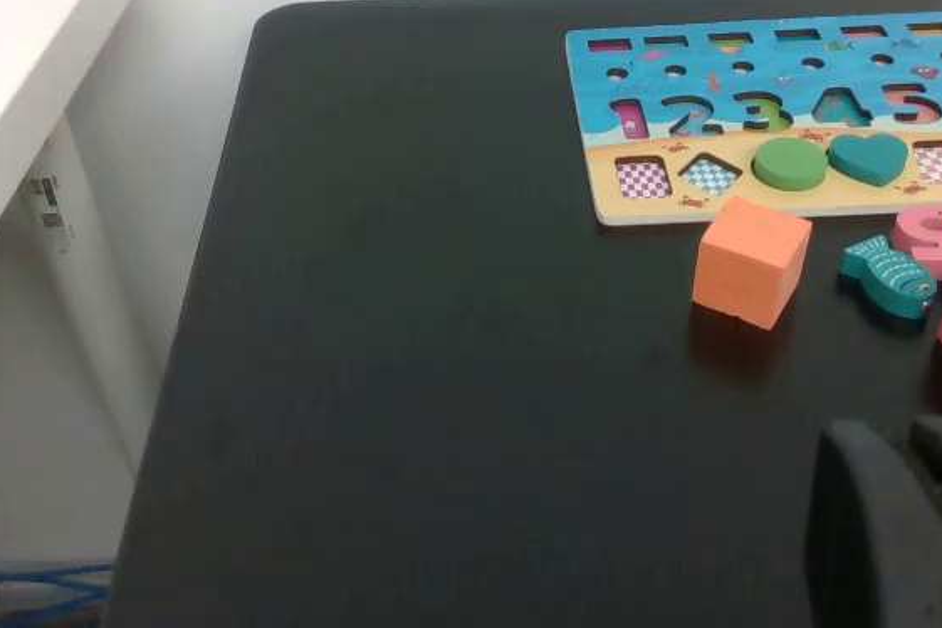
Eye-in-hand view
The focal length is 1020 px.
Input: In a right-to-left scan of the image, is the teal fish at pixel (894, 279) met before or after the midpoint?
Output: before
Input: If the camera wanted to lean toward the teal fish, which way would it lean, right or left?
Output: right
